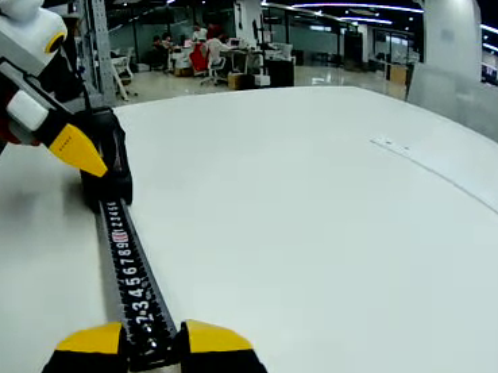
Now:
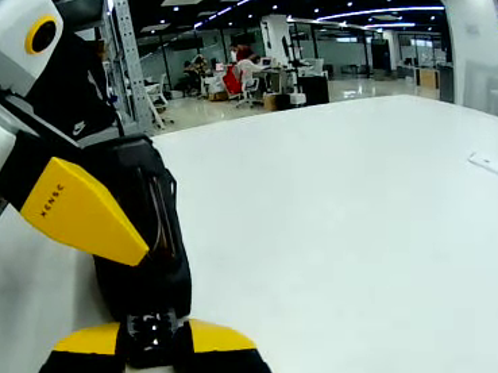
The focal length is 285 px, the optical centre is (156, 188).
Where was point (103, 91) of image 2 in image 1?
[73, 64]
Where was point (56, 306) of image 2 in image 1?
[44, 207]
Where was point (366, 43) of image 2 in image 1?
[340, 34]
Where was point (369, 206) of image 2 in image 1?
[259, 159]
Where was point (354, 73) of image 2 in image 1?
[324, 61]
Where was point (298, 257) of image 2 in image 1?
[196, 181]
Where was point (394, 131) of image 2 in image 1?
[316, 113]
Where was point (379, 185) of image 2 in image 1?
[276, 148]
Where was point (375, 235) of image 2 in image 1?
[255, 175]
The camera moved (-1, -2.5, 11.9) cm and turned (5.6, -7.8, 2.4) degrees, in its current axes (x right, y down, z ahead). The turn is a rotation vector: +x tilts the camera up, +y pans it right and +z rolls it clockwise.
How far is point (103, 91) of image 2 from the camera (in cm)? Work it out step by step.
In image 1: (73, 64)
Lens distortion: too large to triangulate
Depth ≈ 107.9 cm
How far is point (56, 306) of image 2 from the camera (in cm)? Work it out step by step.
In image 1: (44, 207)
Lens distortion: too large to triangulate
Depth ≈ 16.1 cm
